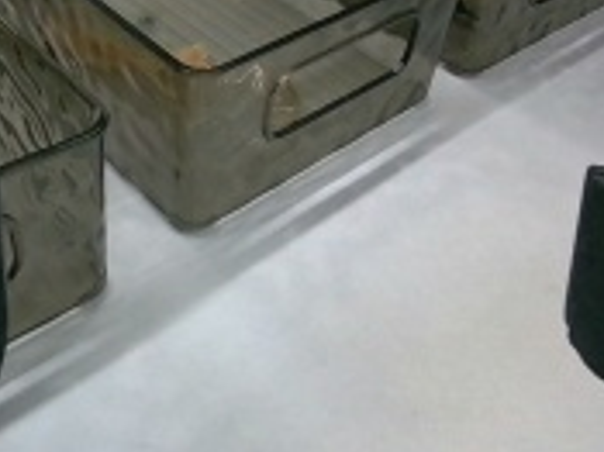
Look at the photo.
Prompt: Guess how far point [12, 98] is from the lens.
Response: 26.2 cm.

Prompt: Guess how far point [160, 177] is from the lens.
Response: 27.4 cm.

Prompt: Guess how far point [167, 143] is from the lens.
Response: 25.9 cm.

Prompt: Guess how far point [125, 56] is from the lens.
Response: 25.2 cm.

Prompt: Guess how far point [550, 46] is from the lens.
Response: 40.7 cm.

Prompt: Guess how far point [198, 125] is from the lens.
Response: 24.4 cm.

